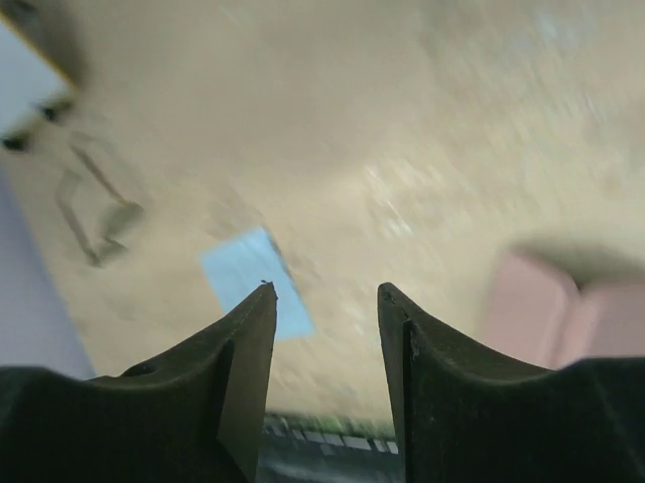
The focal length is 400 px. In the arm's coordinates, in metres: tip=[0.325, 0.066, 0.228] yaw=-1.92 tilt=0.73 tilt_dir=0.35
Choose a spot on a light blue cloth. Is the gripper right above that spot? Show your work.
Light blue cloth: at (247, 261)
Where the gripper would land: (460, 183)
Gap right in the picture ≈ -0.241 m
Gap up in the picture ≈ -0.118 m
Picture right, in the arm's axes = (cos(yaw), sin(yaw)) = (cos(-1.92), sin(-1.92)) = (-0.342, -0.940)
Picture up, in the arm's axes = (-sin(yaw), cos(yaw)) = (0.940, -0.342)
Move = gap right · picture right + gap up · picture up = -0.241 · (-0.342, -0.940) + (-0.118) · (0.940, -0.342) = (-0.028, 0.267) m
Goal = tip + move = (0.325, 0.066) + (-0.028, 0.267) = (0.297, 0.333) m
Distance to move = √((-0.028)² + 0.267²) = 0.268 m
Lined up (within 0.02 m)? 0.268 ≥ 0.02, so no
